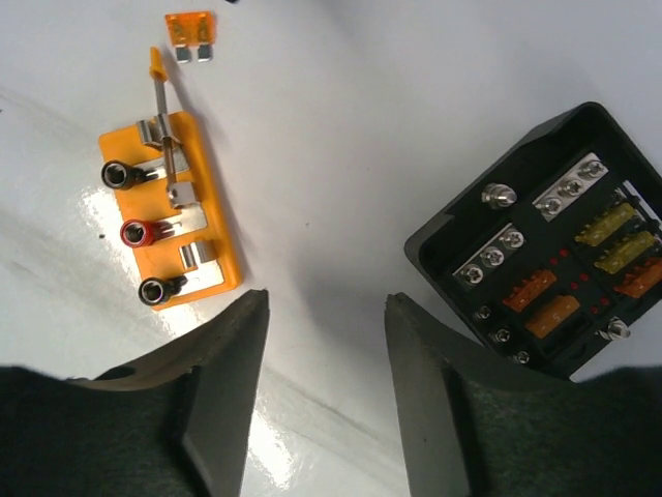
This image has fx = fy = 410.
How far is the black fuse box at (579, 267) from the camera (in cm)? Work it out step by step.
True size ≈ 8.3 cm
Edge pixels: (491, 167), (630, 324)
Size in the image = √((630 − 491)² + (324 − 167)²) = 210 px
Distance = focal length × true size ÷ size in the image = 410 × 8.3 ÷ 210 = 16.2 cm
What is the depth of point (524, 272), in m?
0.153
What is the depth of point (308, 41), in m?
0.174
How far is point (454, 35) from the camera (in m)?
0.174
